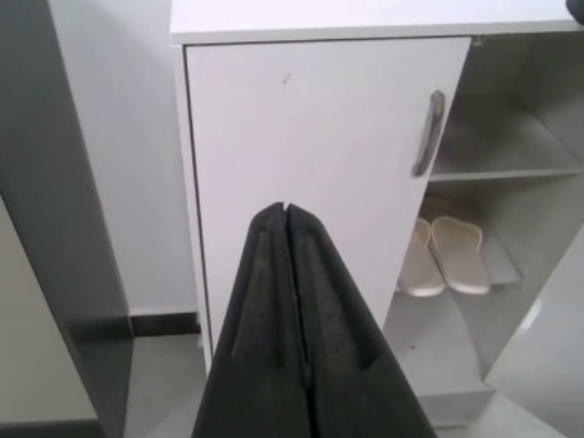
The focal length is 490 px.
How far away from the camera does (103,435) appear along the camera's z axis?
2.428 feet

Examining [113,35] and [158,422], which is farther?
[158,422]

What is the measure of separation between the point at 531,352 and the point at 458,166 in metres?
0.31

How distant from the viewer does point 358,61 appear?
403 millimetres

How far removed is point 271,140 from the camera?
437 millimetres

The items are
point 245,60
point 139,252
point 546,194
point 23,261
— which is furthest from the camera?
point 139,252

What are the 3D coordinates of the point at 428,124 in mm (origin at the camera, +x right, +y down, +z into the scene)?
(119, -83, 446)

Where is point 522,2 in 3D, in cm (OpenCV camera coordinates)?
(19.0, -18.0, 43.2)

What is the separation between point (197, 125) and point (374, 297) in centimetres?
31.2

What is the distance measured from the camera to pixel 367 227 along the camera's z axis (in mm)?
523

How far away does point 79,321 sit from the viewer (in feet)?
2.04

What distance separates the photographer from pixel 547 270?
2.131ft

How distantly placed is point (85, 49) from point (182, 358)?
0.59m

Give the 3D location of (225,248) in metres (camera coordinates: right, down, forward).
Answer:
(-0.071, 0.031, 0.512)

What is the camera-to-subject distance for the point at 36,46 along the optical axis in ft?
1.70

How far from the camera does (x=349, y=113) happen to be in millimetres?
431

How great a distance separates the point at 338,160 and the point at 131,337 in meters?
0.67

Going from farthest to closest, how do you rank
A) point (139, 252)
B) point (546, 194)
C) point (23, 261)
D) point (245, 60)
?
point (139, 252), point (546, 194), point (23, 261), point (245, 60)

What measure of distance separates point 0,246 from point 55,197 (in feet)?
0.35

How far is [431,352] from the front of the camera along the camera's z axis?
834 millimetres

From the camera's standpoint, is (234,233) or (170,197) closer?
(234,233)

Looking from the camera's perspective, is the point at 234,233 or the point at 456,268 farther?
the point at 456,268

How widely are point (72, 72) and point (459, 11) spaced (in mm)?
472
